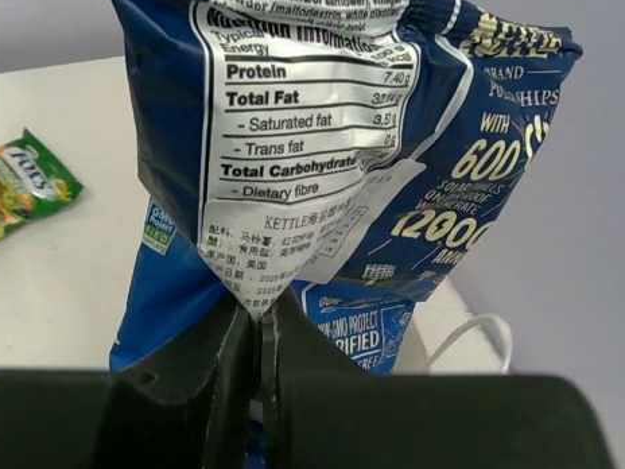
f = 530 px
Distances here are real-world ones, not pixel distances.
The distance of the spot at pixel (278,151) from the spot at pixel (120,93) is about 76.4 cm.
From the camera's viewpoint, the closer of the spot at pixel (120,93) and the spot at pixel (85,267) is the spot at pixel (85,267).
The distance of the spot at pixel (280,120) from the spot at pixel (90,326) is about 53.3 cm.
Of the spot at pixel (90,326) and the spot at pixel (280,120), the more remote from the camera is the spot at pixel (90,326).
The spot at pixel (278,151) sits 9.4 cm from the camera.
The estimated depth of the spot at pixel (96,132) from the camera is 72.2 cm.
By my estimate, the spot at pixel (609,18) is 41.0 cm from the camera.
